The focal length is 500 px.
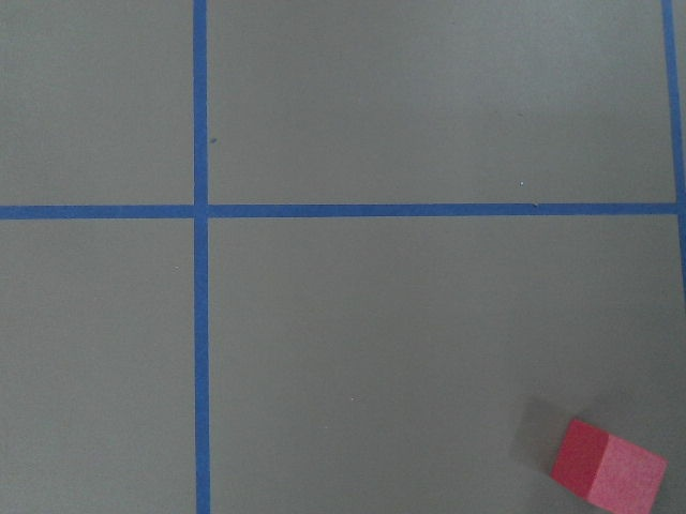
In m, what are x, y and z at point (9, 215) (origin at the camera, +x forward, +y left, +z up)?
(0.364, 0.245, 0.032)

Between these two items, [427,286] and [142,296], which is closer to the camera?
[142,296]

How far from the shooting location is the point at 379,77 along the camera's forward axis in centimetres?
40.4

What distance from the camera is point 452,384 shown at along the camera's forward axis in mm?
394

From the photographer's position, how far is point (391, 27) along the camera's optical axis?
408mm

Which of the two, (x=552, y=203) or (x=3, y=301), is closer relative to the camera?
(x=3, y=301)

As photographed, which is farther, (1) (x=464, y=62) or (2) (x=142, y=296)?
(1) (x=464, y=62)

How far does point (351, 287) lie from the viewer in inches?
15.34

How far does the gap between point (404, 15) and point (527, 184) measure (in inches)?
6.81

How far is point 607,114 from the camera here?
42.5 centimetres

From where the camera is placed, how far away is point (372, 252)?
1.291ft

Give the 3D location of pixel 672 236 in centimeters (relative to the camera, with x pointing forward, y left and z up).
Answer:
(42.5, -28.2, 2.0)

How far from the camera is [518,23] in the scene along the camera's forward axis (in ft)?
1.382

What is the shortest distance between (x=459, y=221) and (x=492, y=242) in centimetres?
3.3

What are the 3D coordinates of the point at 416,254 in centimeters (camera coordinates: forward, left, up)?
(39.8, -5.9, 0.4)

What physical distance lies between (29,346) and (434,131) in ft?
1.144

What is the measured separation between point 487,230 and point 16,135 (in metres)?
0.369

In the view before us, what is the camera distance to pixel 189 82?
15.18 inches

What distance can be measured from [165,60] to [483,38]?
0.259 m

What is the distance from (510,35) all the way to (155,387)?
0.402m

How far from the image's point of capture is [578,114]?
422 millimetres
